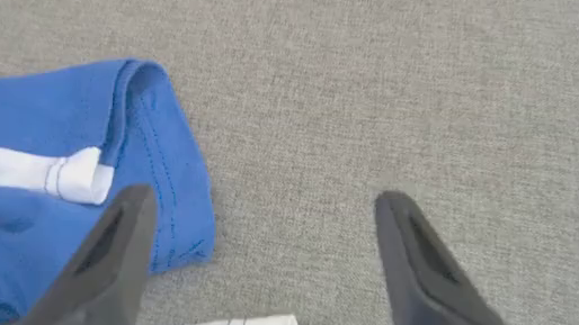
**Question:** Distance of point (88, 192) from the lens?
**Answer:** 18.9 centimeters

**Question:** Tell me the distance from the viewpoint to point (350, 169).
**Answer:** 20.3 centimeters

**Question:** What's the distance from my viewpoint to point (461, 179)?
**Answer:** 19.9 centimeters

